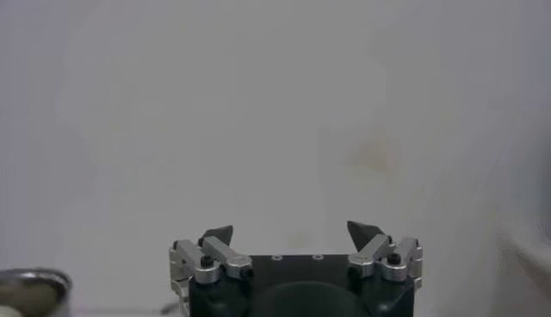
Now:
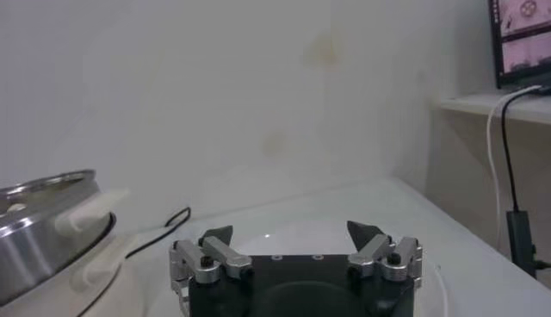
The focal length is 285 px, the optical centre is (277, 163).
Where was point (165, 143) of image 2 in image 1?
[180, 222]
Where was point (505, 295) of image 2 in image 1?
out of view
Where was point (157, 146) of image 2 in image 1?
[171, 223]
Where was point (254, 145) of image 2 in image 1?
[277, 243]
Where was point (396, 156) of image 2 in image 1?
[449, 289]
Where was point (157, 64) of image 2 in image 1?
[188, 139]
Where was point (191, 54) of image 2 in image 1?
[225, 135]
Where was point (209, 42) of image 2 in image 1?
[246, 125]
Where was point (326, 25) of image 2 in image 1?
[382, 126]
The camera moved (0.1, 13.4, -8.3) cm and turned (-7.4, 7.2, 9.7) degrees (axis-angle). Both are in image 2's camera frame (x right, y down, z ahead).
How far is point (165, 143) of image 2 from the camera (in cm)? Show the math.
In image 1: (180, 222)
Lens distortion: small
Corrected for the turn = (180, 222) rotated by (7.4, -7.2, -9.7) degrees = (150, 205)
Disparity in y = 205 - 143 = 62 px
Pixels from centre = 205 - 163 = 42 px
Depth = (focal length * move down - pixels from centre * move ahead) / disparity = (285 * 13.4 - 42 * (-8.3)) / 62 = (3819 - (-348.6)) / 62 = 4167.6 / 62 = 67.2 cm
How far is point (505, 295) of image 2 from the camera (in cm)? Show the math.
In image 1: out of view, so can't triangulate
Depth ≈ 31.8 cm
